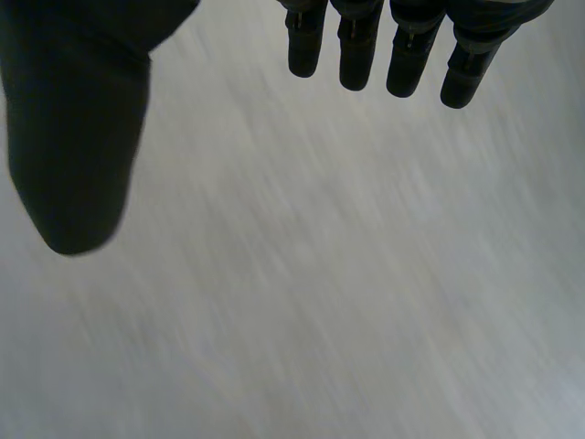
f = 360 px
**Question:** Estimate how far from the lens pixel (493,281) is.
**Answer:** Maybe 88 cm.

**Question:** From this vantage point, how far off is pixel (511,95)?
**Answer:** About 82 cm from the camera.

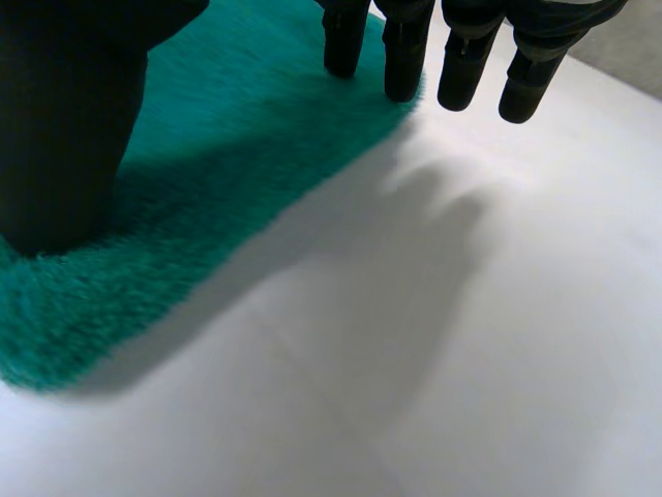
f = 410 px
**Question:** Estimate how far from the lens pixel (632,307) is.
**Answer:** Maybe 17 cm.

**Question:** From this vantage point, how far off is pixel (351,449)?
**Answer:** About 11 cm from the camera.

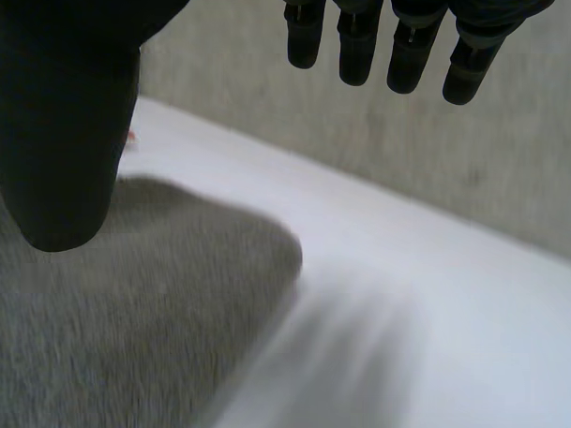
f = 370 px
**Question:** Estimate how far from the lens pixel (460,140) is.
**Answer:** Maybe 57 cm.

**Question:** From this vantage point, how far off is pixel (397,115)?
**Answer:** About 61 cm from the camera.

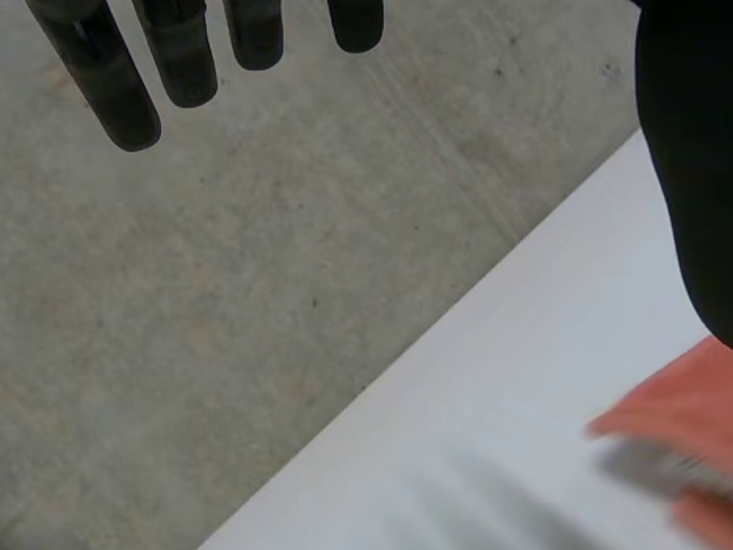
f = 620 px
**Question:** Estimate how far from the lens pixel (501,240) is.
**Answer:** Maybe 66 cm.

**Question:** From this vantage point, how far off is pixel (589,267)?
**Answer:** About 48 cm from the camera.

